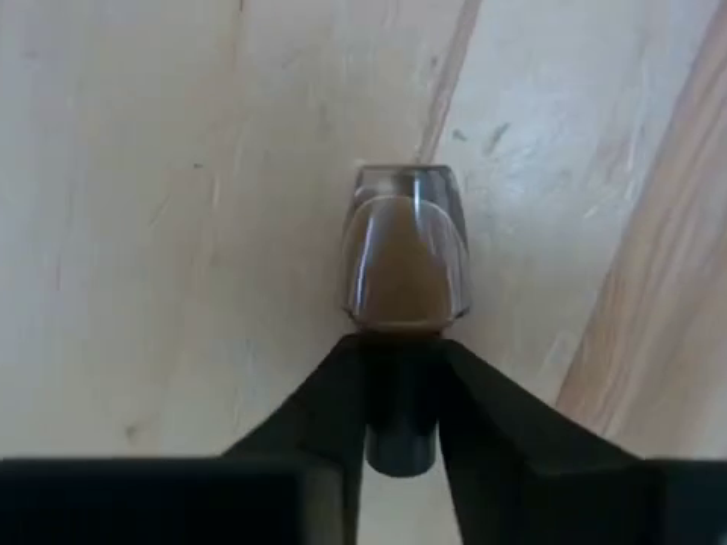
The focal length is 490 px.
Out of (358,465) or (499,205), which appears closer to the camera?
(358,465)

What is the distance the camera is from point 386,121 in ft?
0.320

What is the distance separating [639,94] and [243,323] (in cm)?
9.4

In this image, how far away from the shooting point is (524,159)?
0.100 m

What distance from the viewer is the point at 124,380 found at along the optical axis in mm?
109

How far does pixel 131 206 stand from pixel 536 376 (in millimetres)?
95

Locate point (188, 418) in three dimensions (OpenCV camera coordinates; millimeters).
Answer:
(-40, 33, 111)

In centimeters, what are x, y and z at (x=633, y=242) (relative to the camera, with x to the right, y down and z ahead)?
(5.7, -0.6, 10.4)

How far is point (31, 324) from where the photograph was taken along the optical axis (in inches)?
4.16

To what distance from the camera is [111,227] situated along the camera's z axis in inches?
3.99

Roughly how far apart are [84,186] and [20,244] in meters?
0.019

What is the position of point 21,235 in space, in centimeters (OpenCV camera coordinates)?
(-7.2, -0.8, 10.1)

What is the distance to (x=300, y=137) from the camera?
0.098m

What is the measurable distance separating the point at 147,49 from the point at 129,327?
0.189 ft

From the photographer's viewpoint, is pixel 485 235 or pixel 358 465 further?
pixel 485 235

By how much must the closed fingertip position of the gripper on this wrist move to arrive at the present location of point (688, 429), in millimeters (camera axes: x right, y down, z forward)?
(66, 18, 4)

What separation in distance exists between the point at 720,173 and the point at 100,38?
12.7cm

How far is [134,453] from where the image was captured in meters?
0.113

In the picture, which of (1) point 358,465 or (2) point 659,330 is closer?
(1) point 358,465

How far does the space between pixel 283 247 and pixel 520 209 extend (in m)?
0.050

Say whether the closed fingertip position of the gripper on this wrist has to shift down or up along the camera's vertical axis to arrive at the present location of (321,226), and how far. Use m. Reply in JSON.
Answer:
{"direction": "up", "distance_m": 0.028}

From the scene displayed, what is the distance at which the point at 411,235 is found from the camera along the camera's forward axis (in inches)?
3.50

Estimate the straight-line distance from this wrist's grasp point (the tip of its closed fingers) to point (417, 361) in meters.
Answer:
0.016

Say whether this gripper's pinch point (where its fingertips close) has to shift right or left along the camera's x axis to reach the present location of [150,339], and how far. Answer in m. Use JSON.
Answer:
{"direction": "left", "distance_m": 0.056}

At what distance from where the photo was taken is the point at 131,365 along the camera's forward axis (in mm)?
108
